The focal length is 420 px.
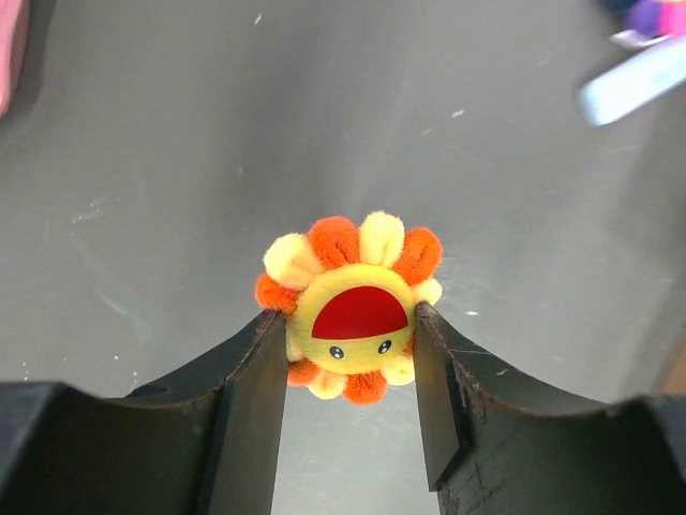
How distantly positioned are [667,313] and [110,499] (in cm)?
29.9

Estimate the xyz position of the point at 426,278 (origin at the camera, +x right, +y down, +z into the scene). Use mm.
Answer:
(27, 7, 145)

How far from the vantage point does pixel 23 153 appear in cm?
18.6

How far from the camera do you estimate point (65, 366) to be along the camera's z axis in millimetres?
206

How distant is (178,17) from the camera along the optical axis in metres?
0.184

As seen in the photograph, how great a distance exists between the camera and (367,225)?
13.6 cm

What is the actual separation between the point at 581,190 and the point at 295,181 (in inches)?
6.09

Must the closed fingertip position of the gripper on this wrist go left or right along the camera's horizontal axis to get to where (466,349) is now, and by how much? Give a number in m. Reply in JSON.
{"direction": "right", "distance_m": 0.027}

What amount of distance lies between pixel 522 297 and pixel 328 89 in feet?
0.499

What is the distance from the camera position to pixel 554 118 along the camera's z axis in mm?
217

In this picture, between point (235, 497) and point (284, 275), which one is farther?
point (284, 275)

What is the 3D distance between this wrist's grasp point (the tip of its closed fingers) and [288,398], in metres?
0.101

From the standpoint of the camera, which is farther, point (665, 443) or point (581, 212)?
point (581, 212)

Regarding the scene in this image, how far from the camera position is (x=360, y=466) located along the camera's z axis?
0.240 metres

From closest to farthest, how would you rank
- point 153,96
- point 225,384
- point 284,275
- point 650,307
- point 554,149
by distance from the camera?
point 225,384 → point 284,275 → point 153,96 → point 554,149 → point 650,307

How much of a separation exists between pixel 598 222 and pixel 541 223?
1.36 inches

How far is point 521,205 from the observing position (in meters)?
0.223

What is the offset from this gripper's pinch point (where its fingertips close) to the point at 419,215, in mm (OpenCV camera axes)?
(36, -41, 67)

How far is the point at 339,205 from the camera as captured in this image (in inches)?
8.26

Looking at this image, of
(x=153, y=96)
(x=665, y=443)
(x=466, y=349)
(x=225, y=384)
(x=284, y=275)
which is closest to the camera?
(x=665, y=443)

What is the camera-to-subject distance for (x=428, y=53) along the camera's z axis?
202mm

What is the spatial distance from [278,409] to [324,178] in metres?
0.120

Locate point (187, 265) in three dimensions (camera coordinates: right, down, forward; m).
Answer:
(-0.079, 0.004, 0.205)

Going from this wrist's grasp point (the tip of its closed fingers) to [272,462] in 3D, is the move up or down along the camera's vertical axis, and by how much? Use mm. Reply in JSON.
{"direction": "down", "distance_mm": 36}

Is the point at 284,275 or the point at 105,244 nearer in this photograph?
the point at 284,275

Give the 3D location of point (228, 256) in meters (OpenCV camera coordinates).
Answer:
(-0.059, -0.001, 0.207)

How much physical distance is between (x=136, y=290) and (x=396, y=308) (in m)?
0.137
